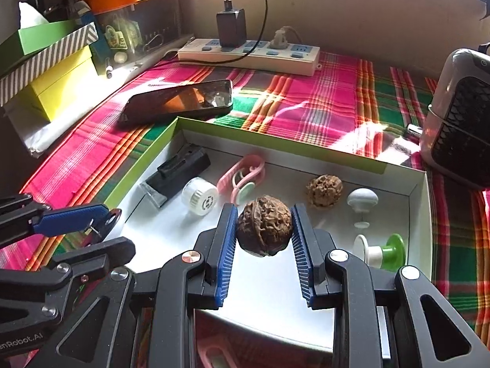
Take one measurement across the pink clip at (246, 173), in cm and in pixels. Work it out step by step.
Real span ≈ 4.3 cm
Edge pixels: (225, 193), (263, 159)
Span in the image = √((263 - 225)² + (193 - 159)²) = 51 px
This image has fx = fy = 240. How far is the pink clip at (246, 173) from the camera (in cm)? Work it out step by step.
Distance = focal length × real span / span in the image = 240 × 4.3 / 51 = 20.2 cm
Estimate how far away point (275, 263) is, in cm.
16.0
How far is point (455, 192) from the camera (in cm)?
18.9
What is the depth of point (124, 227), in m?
0.180
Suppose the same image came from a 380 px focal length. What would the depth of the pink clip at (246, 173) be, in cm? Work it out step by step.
Distance = focal length × real span / span in the image = 380 × 4.3 / 51 = 32.0 cm
